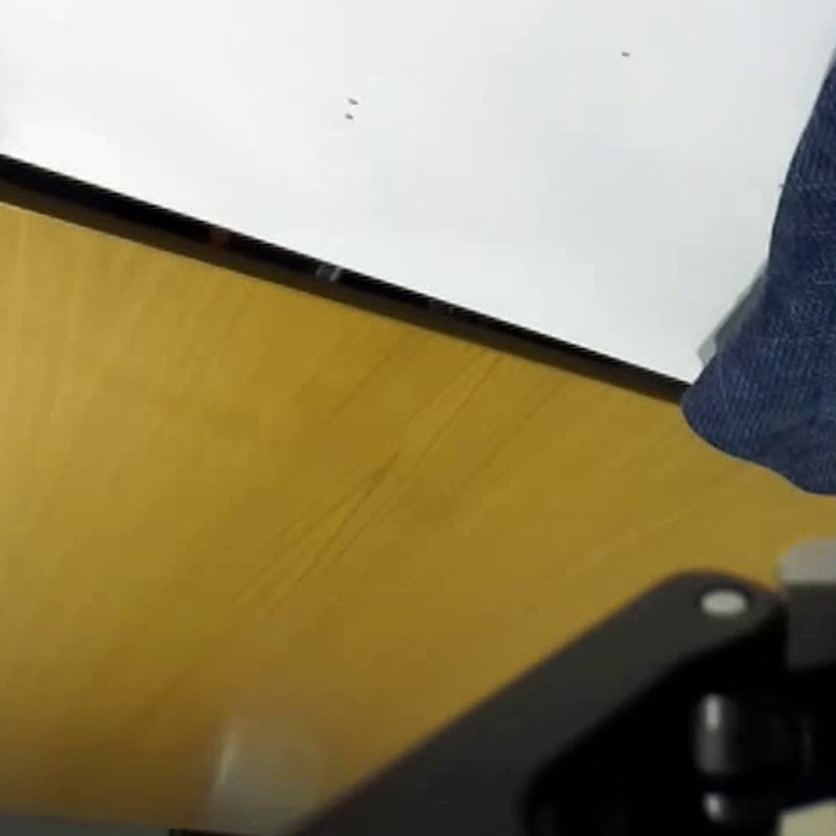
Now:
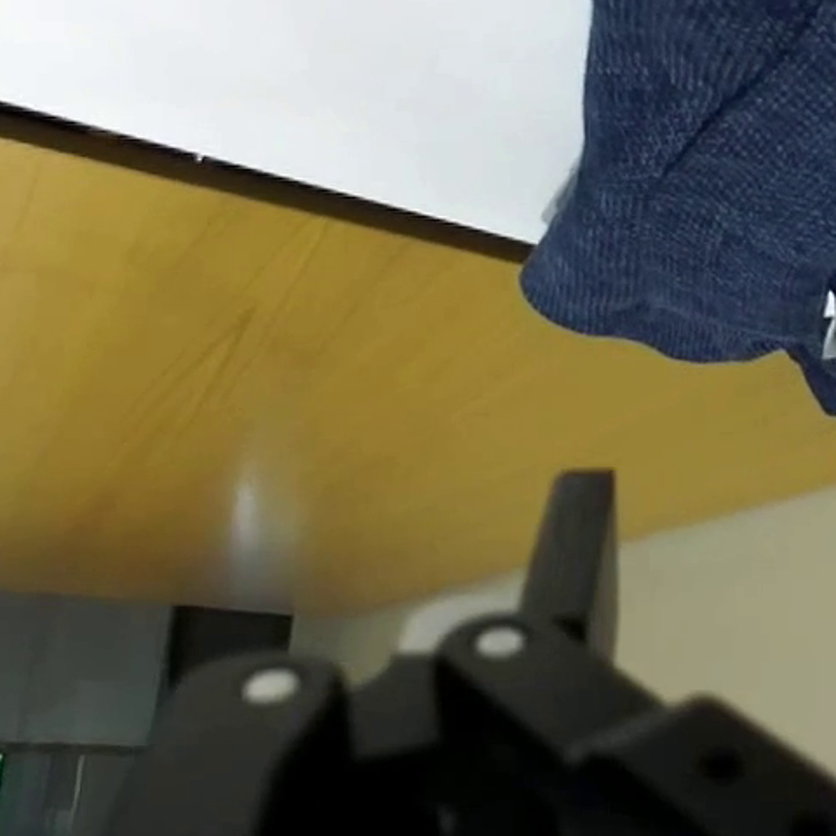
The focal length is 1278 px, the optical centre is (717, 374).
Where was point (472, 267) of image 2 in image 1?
[619, 407]
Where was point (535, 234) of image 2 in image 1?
[692, 369]
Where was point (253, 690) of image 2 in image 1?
on the gripper
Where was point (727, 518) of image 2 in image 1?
hidden
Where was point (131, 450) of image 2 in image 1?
[221, 624]
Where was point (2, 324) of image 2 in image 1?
[148, 475]
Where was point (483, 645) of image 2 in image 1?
on the gripper
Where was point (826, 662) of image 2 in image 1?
out of view
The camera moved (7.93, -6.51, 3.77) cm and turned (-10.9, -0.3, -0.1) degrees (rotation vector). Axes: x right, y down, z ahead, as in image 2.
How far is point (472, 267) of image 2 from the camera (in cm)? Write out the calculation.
Match in image 1: (619, 407)
Lens distortion: small
Corrected for the turn = (619, 407) rotated by (10.9, 0.3, 0.1) degrees = (625, 162)
Parallax in x = 625 − 472 = 153 px
Pixels from centre = 625 − 717 = -92 px
Depth = (focal length × move right − pixels from centre × move ahead) / parallax = (1278 × 7.93 − (-92) × 3.77) / 153 = (10134.54 − (-346.84)) / 153 = 10481.38 / 153 = 68.5 cm
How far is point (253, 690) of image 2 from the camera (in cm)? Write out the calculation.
Match in image 1: it moves with the camera, so can't triangulate
Estimated depth ≈ 10.6 cm
